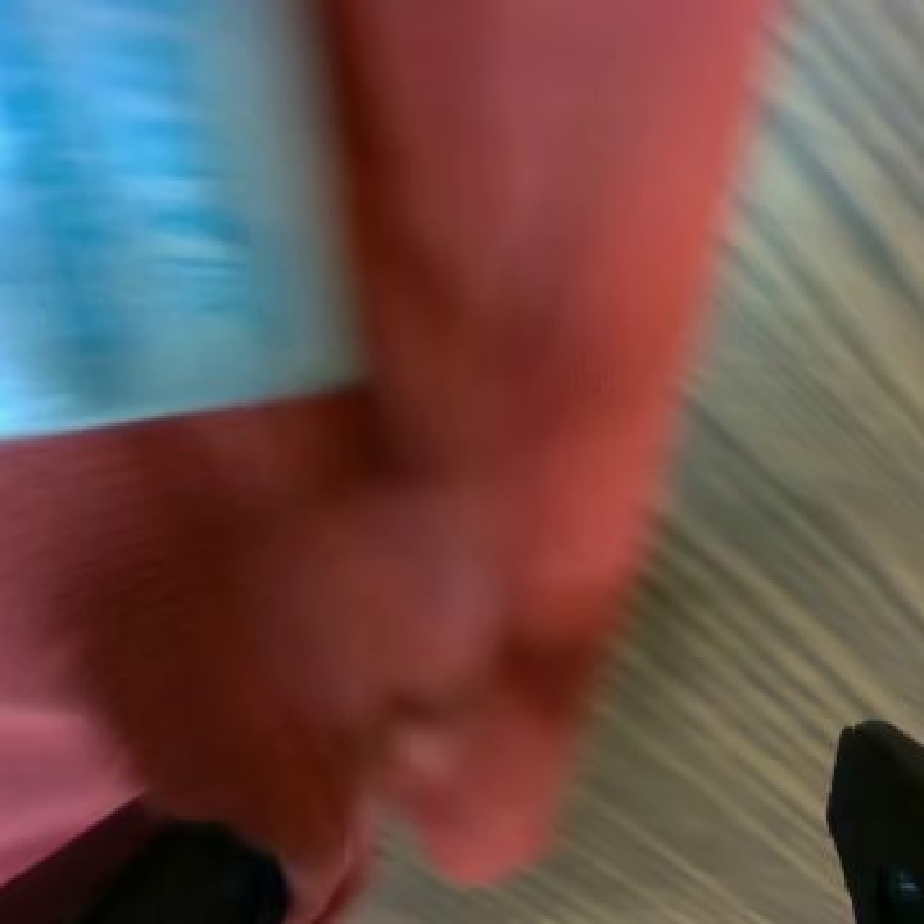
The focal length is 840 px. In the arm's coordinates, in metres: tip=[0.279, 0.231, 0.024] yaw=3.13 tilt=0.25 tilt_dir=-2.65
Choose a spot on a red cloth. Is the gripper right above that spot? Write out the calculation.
Red cloth: at (275, 601)
Where the gripper would land: (522, 631)
Offset right in the picture: about -0.035 m
Offset up in the picture: about 0.007 m
Picture right, in the arm's axes = (cos(yaw), sin(yaw)) = (cos(3.13), sin(3.13)) = (-1.000, 0.012)
Picture up, in the arm's axes = (-sin(yaw), cos(yaw)) = (-0.012, -1.000)
Move = offset right * picture right + offset up * picture up = -0.035 * (-1.000, 0.012) + 0.007 * (-0.012, -1.000) = (0.035, -0.007) m
Target = tip + move = (0.279, 0.231) + (0.035, -0.007) = (0.314, 0.224) m
Length of the move = sqrt(0.035^2 + (-0.007)^2) = 0.036 m
Lined up (within 0.02 m)? 0.036 >= 0.02, so no
